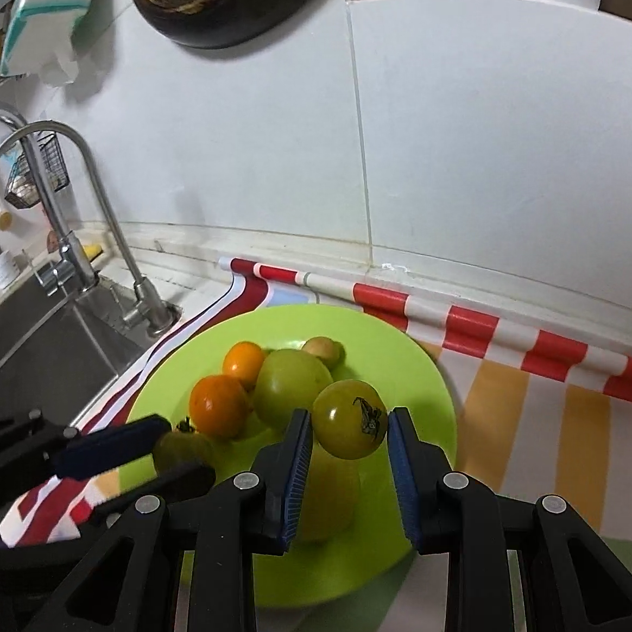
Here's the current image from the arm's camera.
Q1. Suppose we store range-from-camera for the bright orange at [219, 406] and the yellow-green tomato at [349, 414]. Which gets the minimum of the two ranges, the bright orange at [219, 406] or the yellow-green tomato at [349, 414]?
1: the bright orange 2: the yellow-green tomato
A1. 2

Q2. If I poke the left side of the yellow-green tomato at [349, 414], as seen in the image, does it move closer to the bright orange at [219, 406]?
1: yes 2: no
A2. 2

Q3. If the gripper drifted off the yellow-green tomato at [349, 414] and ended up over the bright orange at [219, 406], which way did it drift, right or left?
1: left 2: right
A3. 1

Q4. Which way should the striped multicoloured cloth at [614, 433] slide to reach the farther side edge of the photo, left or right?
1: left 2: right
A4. 1

